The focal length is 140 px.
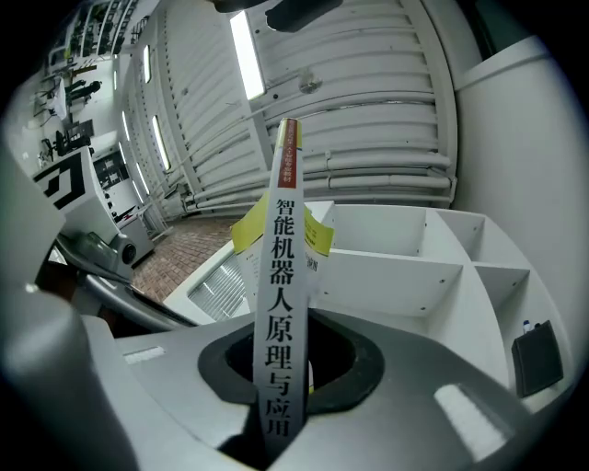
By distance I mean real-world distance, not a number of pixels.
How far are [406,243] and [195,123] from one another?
3346 mm

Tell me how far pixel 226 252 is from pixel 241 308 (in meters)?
0.239

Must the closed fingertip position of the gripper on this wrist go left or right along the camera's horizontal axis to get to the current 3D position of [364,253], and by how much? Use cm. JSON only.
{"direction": "right", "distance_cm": 17.6}

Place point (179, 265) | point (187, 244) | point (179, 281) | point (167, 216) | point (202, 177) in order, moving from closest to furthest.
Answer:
point (179, 281), point (179, 265), point (187, 244), point (202, 177), point (167, 216)

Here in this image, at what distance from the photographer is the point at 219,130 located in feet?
5.528

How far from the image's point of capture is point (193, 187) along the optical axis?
8.079 ft

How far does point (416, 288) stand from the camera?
0.946ft

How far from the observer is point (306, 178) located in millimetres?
1262

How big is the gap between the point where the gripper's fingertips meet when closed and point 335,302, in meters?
0.413

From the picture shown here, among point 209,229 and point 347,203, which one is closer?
point 347,203

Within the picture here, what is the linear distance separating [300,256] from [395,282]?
1.176 ft

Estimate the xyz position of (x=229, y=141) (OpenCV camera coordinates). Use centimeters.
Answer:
(-98.0, -145.2, 172.6)

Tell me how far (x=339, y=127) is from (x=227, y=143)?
5.298 feet

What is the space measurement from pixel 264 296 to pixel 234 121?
92.90 inches

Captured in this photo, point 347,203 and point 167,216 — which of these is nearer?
point 347,203

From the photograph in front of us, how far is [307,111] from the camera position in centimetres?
118.1

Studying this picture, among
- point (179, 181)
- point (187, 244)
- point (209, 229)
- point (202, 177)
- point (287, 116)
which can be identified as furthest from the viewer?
point (179, 181)

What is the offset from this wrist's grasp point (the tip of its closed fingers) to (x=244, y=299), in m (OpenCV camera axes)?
(-0.097, 0.072, 0.156)

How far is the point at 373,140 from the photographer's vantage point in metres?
1.087

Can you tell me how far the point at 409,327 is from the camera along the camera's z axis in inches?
12.35

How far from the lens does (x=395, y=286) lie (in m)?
0.315

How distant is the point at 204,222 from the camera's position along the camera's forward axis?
82.31 inches

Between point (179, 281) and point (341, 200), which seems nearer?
point (179, 281)

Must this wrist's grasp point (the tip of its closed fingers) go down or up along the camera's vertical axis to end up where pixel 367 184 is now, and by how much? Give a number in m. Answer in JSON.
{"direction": "up", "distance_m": 0.483}

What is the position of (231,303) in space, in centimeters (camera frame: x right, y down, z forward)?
(-13.3, 13.5, 26.1)

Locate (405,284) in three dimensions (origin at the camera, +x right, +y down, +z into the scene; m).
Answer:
(0.286, 0.120, 0.298)

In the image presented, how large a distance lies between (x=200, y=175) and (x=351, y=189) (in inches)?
115.34
